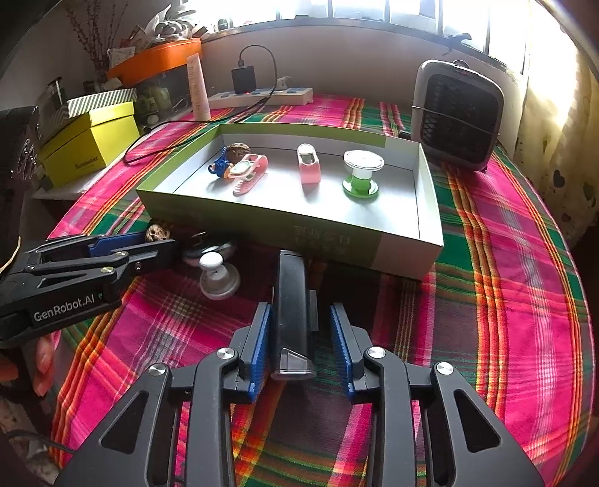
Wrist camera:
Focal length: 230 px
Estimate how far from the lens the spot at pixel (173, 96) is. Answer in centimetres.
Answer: 45.0 cm
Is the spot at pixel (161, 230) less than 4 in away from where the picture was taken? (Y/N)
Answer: N
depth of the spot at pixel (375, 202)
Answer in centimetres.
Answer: 18.7 cm
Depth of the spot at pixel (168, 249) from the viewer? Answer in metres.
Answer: 0.138 m
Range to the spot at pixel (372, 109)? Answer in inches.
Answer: 15.0 in
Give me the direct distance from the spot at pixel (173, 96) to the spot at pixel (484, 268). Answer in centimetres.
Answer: 71.8 cm
